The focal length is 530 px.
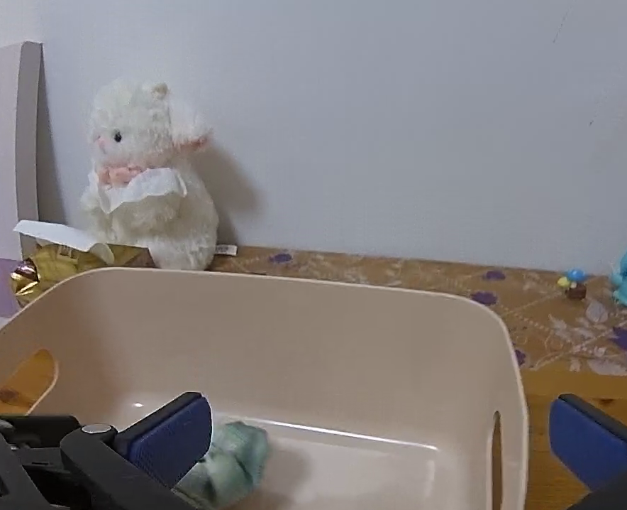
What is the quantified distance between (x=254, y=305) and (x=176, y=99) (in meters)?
0.304

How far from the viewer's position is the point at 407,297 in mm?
306

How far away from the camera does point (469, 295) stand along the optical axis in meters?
0.526

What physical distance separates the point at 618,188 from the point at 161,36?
21.80 inches

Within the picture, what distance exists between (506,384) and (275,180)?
42.8cm

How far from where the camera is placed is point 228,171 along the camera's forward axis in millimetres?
628

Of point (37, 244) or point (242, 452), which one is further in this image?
point (37, 244)

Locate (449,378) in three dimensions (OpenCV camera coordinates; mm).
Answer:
(82, 76, 310)

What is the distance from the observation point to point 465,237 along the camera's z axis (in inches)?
22.97

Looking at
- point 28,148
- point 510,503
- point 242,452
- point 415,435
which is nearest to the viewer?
point 510,503

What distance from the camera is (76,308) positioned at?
346mm

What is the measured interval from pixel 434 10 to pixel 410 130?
13.3 cm

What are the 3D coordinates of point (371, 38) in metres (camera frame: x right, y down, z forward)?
(0.055, -0.227, 0.520)

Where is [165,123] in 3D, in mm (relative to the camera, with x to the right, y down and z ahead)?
(-156, -136, 527)

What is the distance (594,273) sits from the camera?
0.553 metres

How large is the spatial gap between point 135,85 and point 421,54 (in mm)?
301

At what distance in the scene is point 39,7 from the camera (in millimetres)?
597

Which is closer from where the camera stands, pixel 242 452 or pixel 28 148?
pixel 242 452

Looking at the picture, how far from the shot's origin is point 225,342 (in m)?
0.349

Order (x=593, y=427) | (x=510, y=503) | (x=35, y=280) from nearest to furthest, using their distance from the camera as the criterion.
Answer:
(x=593, y=427), (x=510, y=503), (x=35, y=280)

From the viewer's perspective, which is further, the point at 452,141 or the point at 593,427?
the point at 452,141

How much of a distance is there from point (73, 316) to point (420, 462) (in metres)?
0.256

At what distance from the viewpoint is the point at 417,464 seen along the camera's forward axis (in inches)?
12.58
